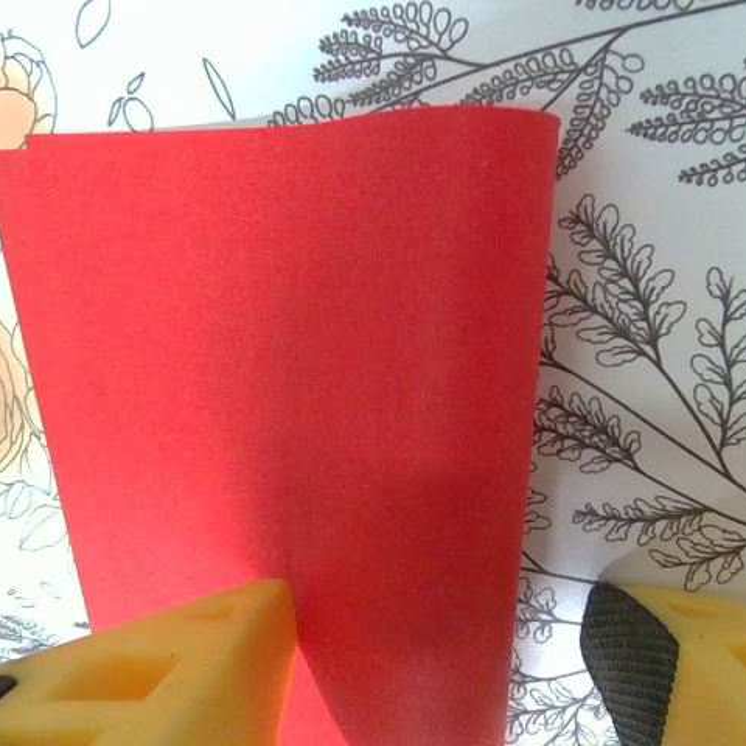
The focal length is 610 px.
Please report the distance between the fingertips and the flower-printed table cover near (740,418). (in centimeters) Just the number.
4.9
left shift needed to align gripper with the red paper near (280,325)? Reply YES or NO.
YES
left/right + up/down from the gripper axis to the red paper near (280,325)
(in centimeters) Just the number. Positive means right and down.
-2.6, -4.0
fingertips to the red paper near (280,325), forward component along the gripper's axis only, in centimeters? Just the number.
1.4
